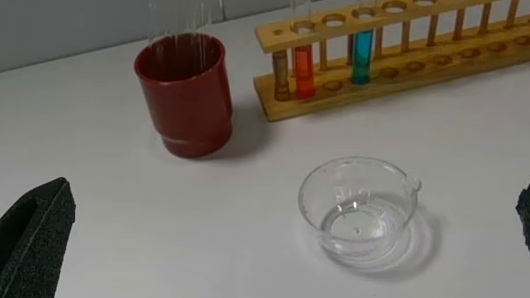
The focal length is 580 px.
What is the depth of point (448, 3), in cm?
50.7
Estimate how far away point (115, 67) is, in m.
0.668
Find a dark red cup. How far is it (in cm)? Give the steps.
Position in the image: (170, 89)
Edge pixels: (175, 36), (194, 157)
Size in the image = sqrt((194 - 175)^2 + (157 - 36)^2) = 122 px
True size ≈ 11.1 cm
Depth = focal length * true size / size in the image = 580 * 11.1 / 122 = 52.8 cm
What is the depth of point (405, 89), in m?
0.565
